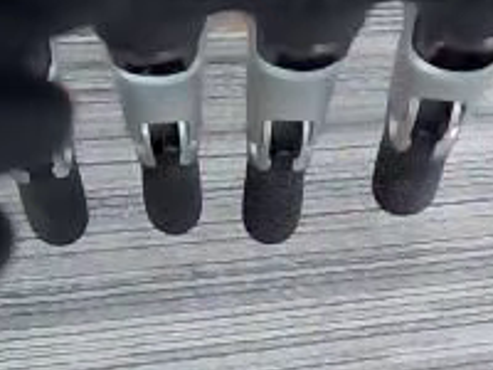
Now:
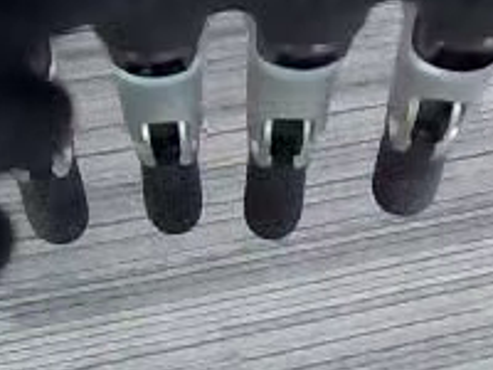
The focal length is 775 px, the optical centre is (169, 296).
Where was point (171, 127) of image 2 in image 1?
on the gripper
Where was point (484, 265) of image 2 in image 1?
[391, 314]
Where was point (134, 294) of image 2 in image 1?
[45, 312]
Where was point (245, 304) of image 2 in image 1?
[156, 332]
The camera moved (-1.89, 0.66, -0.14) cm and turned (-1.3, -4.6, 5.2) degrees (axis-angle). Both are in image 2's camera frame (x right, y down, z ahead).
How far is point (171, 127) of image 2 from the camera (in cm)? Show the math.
Match in image 1: it moves with the camera, so can't triangulate
Depth by eye ≈ 17.1 cm
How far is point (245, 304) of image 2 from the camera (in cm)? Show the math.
Match in image 1: (156, 332)
Lens distortion: small
With the camera's turn undone = (156, 332) rotated by (1.3, 4.6, -5.2) degrees = (221, 313)
Shift in x = 221 - 245 = -24 px
Pixels from centre = 221 - 169 = 52 px
Depth = (focal length · move right - pixels from centre · move ahead) / shift = (775 · (-1.89) - 52 · (-0.14)) / (-24) = (-1464.75 - (-7.28)) / (-24) = -1457.47 / (-24) = 60.7 cm
